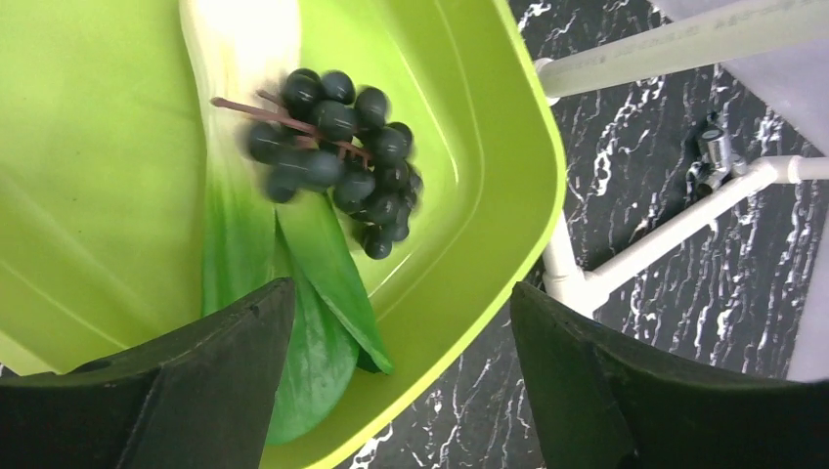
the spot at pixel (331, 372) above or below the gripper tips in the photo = below
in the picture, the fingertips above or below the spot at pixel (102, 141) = below
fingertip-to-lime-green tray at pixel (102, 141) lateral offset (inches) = left: 6.2
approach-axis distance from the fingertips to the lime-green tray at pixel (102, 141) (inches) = 3.8
